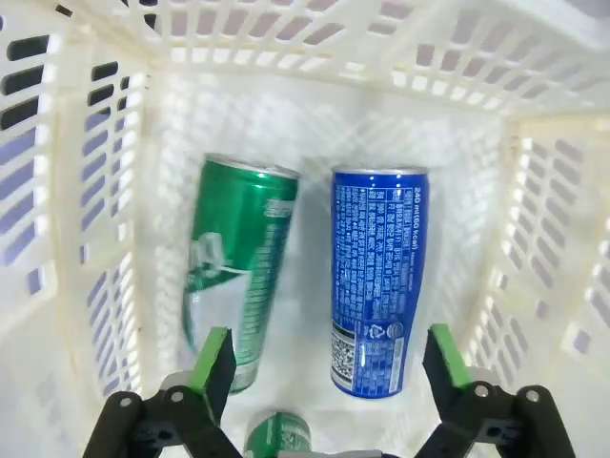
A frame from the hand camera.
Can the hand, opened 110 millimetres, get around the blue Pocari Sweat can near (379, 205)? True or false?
True.
